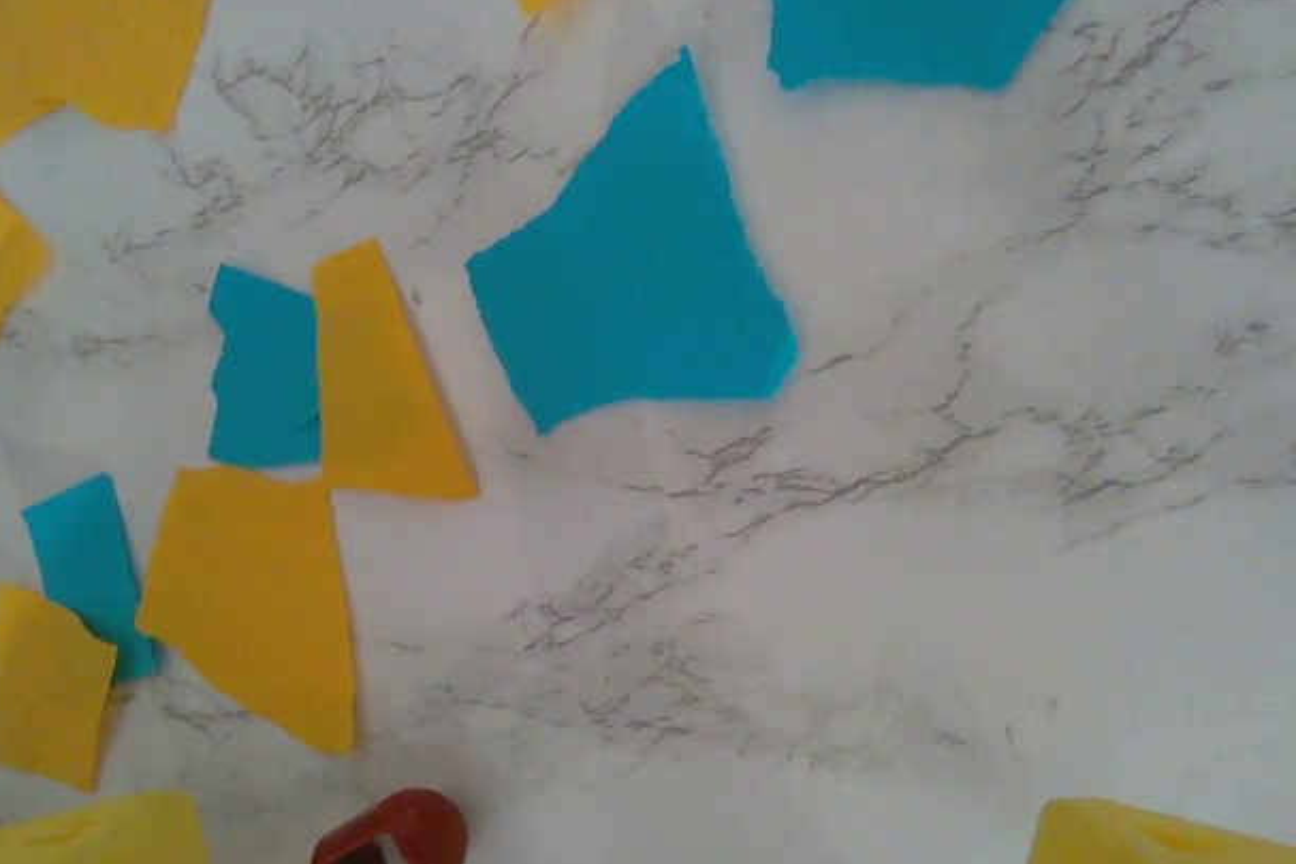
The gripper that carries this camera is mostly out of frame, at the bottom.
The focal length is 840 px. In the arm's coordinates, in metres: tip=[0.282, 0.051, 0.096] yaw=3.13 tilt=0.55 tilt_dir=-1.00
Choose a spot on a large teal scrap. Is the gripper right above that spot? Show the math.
Large teal scrap: pixel (628, 293)
Going straight down, the gripper lands at: (753, 697)
Error right in the image ≈ -0.026 m
Error up in the image ≈ 0.086 m
Image right, in the arm's axes = (cos(yaw), sin(yaw)) = (cos(3.13), sin(3.13)) = (-1.000, 0.012)
Image up, in the arm's axes = (-sin(yaw), cos(yaw)) = (-0.012, -1.000)
Move = error right · image right + error up · image up = -0.026 · (-1.000, 0.012) + 0.086 · (-0.012, -1.000) = (0.025, -0.086) m
Goal = tip + move = (0.282, 0.051) + (0.025, -0.086) = (0.307, -0.035) m
Length of the move = √(0.025² + (-0.086)²) = 0.090 m
Lined up (within 0.02 m)? 0.090 ≥ 0.02, so no
